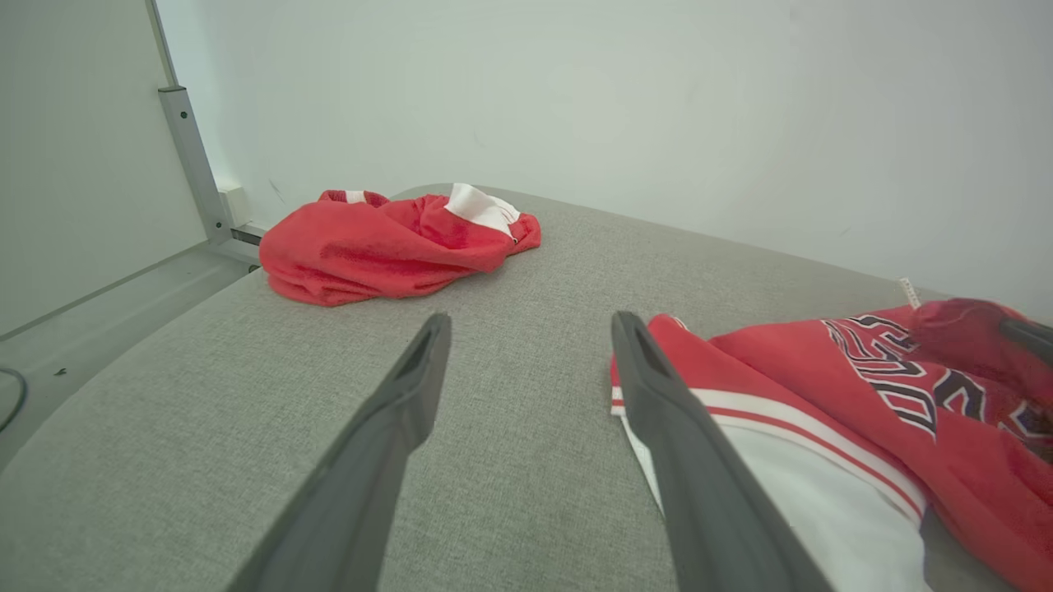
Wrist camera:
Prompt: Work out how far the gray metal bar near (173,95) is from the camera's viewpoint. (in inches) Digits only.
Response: 26

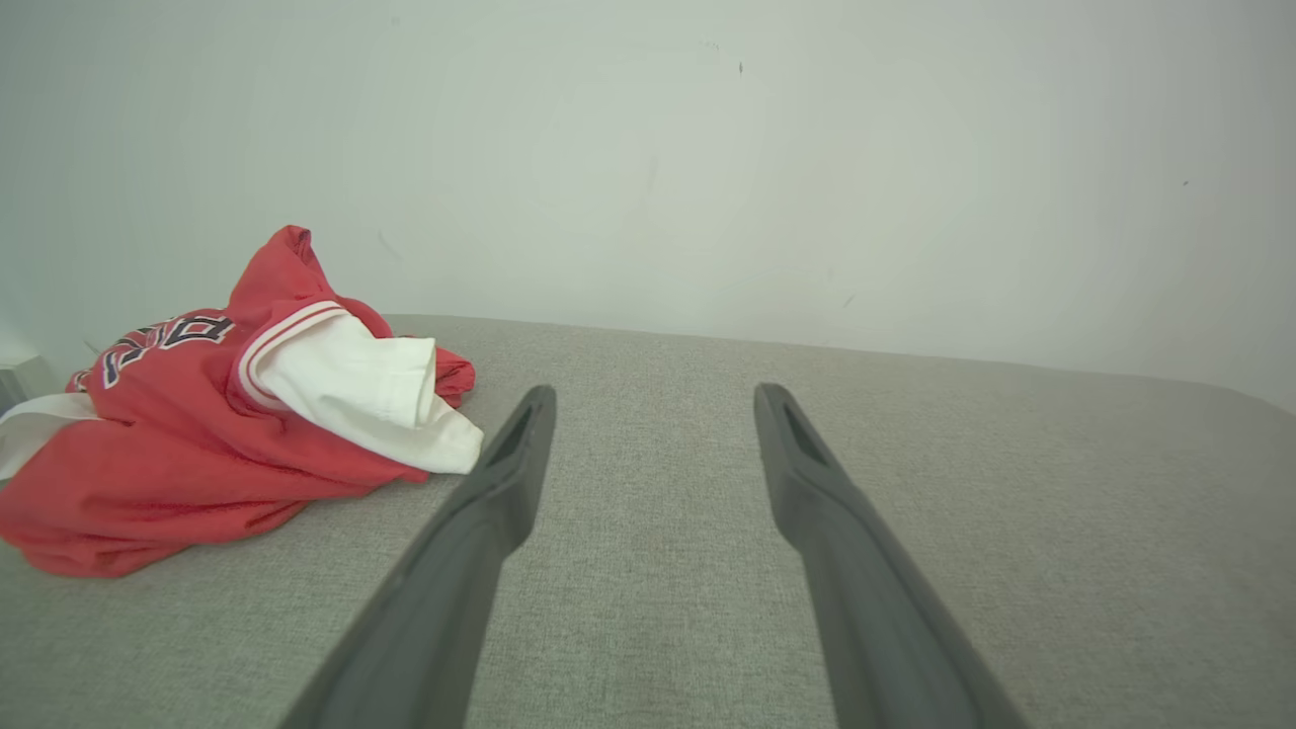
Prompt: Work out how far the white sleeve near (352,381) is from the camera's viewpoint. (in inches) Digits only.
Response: 9

